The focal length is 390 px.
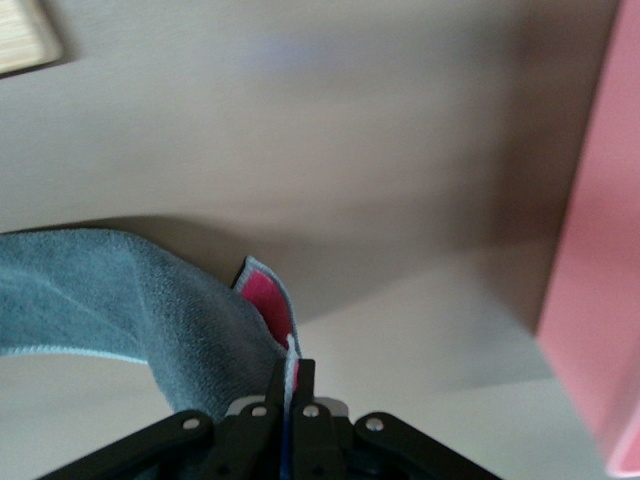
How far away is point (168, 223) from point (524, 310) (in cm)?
26.8

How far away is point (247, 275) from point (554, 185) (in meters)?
0.21

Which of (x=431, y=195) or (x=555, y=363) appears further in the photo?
(x=555, y=363)

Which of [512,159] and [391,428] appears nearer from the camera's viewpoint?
[391,428]

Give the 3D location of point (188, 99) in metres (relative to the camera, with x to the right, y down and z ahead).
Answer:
(-0.071, -0.076, 0.205)

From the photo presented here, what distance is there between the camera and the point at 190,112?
0.684 feet

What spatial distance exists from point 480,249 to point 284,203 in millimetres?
139

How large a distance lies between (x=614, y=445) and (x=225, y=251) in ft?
0.86

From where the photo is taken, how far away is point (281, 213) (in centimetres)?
24.3

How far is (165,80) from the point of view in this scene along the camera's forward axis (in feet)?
0.66

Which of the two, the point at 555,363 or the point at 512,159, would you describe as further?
the point at 555,363

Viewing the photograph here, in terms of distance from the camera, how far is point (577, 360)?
0.26m

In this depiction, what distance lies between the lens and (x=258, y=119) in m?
0.21

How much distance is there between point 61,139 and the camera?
210mm

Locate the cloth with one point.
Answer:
(120, 300)

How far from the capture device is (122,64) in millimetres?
194

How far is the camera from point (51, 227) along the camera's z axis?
0.24 meters

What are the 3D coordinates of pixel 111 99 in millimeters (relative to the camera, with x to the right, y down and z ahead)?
(-111, -75, 202)
